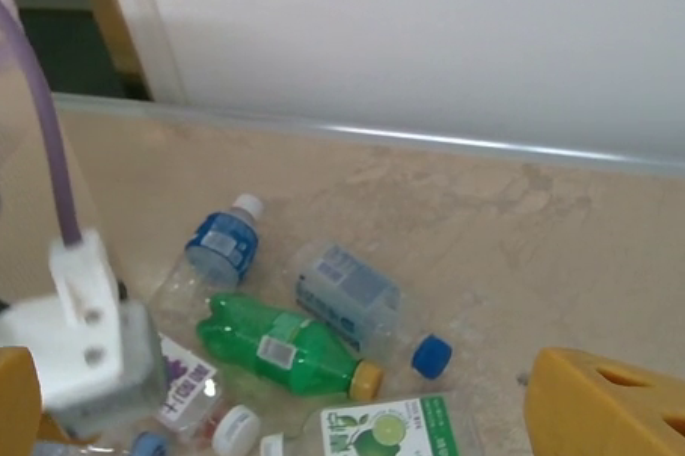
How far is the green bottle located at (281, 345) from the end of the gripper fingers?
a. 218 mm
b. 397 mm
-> b
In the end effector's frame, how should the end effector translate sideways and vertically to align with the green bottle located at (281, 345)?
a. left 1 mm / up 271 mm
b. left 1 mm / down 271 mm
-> b
